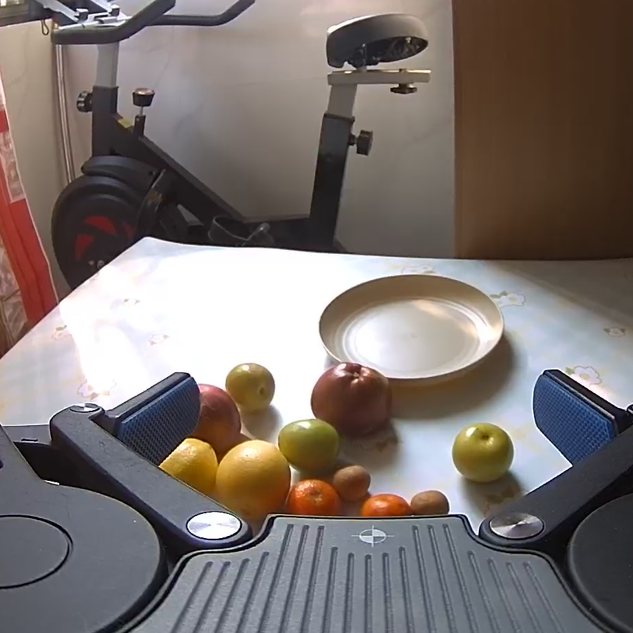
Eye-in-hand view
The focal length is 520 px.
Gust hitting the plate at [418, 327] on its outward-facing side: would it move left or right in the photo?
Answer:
Left
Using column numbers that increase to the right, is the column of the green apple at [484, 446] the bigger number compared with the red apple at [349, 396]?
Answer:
Yes
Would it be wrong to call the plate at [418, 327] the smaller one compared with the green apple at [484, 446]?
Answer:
Yes
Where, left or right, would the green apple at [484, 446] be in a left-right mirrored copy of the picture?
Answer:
Left
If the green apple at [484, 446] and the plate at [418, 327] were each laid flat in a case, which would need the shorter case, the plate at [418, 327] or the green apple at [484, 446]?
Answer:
The green apple
